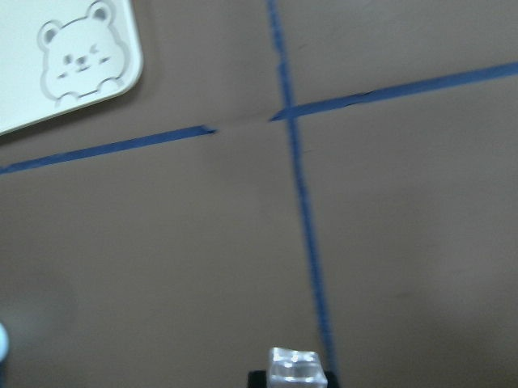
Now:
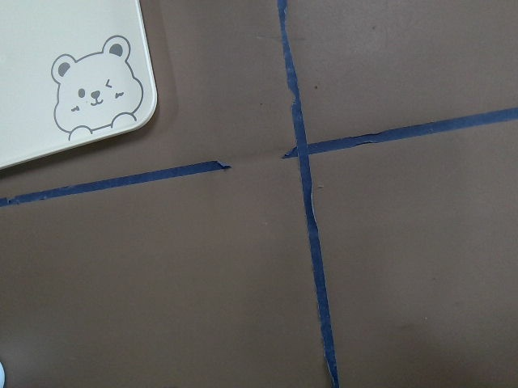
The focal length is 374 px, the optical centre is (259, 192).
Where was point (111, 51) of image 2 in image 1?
[95, 15]
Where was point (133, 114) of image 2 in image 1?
[118, 79]
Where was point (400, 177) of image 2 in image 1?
[389, 138]
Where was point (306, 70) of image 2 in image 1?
[293, 29]
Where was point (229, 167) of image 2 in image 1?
[215, 132]
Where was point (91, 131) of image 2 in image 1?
[78, 97]
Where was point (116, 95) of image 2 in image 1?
[102, 61]
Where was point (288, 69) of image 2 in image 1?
[272, 29]
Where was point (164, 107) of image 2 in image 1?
[150, 72]
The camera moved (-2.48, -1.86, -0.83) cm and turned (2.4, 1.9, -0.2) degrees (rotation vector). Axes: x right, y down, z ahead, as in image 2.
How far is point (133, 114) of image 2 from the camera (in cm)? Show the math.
In image 1: (118, 79)
Lens distortion: small
Without the rotation = (118, 79) rotated by (-2.4, -1.9, 0.2) degrees = (106, 94)
Disparity in x = 106 - 133 = -27 px
Pixels from centre = 106 - 259 = -153 px
Depth = (focal length * move right - pixels from centre * move ahead) / disparity = (374 * (-2.48) - (-153) * (-0.83)) / (-27) = (-927.52 - 126.99) / (-27) = -1054.51 / (-27) = 39.1 cm
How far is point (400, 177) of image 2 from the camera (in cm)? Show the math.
In image 1: (389, 138)
Lens distortion: small
Without the rotation = (389, 138) rotated by (-2.4, -1.9, 0.2) degrees = (375, 155)
Disparity in x = 375 - 400 = -25 px
Pixels from centre = 375 - 259 = 116 px
Depth = (focal length * move right - pixels from centre * move ahead) / disparity = (374 * (-2.48) - 116 * (-0.83)) / (-25) = (-927.52 - (-96.28)) / (-25) = -831.24 / (-25) = 33.2 cm
